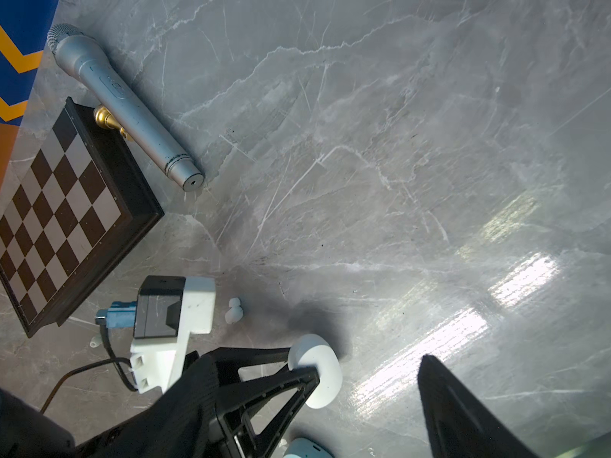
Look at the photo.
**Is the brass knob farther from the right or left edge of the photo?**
right

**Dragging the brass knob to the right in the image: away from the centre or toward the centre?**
toward the centre

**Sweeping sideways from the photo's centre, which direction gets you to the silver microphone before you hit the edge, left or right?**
left

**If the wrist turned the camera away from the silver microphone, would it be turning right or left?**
right

